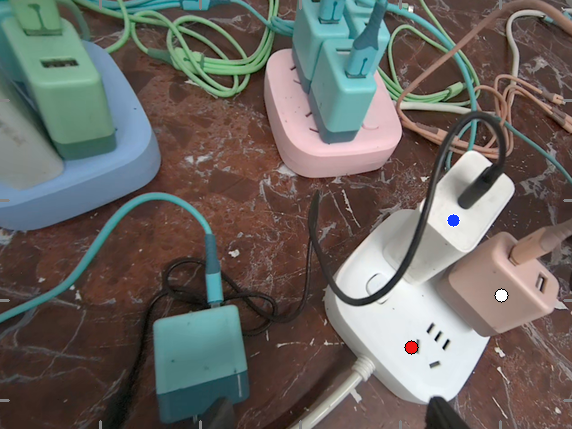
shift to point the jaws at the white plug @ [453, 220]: Right 6.0 centimeters; up 3.1 centimeters.
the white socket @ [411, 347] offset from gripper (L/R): Right 4.9 centimeters.
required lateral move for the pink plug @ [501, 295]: Right.
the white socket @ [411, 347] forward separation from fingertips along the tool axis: 7.2 centimeters.
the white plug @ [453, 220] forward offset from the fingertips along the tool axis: 7.3 centimeters.
